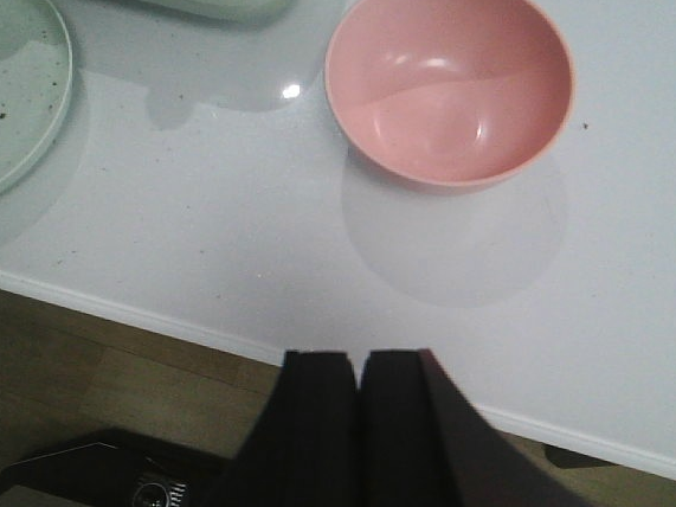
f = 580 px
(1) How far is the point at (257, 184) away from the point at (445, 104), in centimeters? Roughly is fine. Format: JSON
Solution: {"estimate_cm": 13}
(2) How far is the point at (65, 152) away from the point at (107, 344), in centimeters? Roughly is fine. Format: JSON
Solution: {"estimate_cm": 80}
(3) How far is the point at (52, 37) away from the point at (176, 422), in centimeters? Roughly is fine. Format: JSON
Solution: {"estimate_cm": 80}
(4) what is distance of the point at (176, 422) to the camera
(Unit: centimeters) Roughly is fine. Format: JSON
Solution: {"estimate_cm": 105}
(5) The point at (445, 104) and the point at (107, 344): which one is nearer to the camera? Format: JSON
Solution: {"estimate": "point at (445, 104)"}
